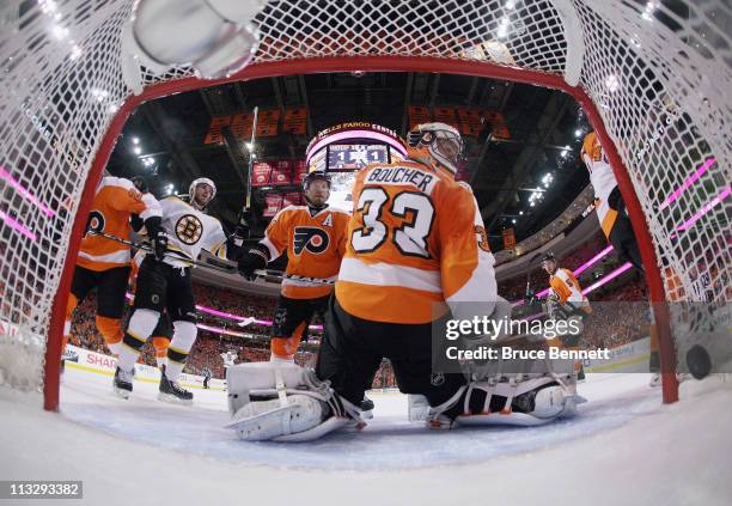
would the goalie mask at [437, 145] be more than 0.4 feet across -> yep
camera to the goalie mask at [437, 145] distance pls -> It's roughly 7 feet from the lens.
